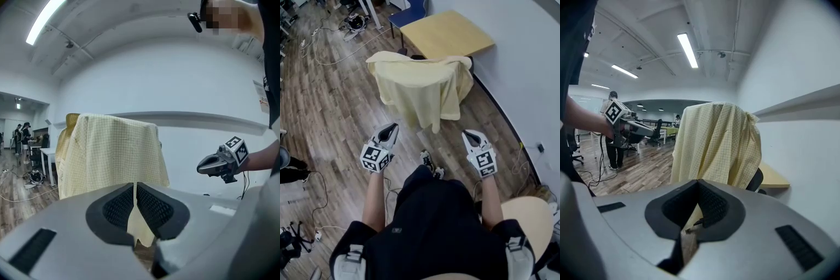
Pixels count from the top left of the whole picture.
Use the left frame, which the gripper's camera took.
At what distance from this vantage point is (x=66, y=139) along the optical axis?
9.19 inches

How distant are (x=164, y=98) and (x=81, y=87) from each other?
181.6 centimetres

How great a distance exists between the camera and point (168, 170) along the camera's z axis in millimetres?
1109

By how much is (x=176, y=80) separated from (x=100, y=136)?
1.235 metres

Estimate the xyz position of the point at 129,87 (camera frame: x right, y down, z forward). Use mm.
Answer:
(-154, -786, 1118)

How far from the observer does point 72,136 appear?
0.608 ft

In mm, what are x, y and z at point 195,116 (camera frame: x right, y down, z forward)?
(777, -322, 1011)

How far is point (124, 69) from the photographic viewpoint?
1.142 m

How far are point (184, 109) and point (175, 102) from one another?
0.492 feet

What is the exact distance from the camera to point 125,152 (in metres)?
0.216

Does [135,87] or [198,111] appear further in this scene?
[135,87]

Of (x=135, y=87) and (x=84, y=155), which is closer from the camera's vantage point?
(x=84, y=155)

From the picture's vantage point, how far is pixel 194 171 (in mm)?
1009

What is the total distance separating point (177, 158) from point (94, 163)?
43.89 inches

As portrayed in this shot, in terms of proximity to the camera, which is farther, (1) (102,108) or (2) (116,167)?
(1) (102,108)

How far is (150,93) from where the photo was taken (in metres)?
1.033

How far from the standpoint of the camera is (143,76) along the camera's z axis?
105.6 centimetres
